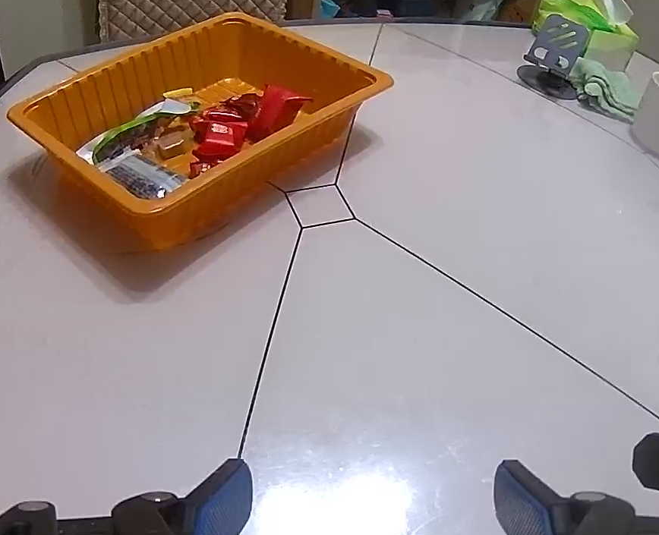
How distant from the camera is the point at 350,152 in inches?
20.49

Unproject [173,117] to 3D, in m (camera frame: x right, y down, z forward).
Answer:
(-0.144, -0.140, 0.495)

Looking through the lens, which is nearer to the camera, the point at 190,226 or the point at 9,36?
the point at 190,226

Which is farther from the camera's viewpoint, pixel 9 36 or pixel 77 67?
pixel 9 36

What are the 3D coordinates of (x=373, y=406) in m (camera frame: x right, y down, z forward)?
(0.027, 0.086, 0.343)

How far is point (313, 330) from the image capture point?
378 millimetres

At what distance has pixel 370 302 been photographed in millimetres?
400

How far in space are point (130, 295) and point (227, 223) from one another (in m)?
0.098

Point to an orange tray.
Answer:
(266, 186)

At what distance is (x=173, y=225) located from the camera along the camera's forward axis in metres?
0.395

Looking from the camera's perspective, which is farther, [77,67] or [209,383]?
[77,67]

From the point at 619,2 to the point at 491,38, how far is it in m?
0.204

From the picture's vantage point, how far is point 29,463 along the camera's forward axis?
0.290 metres

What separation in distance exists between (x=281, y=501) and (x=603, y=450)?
215 millimetres

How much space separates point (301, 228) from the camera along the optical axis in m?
0.444

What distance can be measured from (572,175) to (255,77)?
1.138ft

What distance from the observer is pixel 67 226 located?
0.424 m

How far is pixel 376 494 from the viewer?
30.2cm
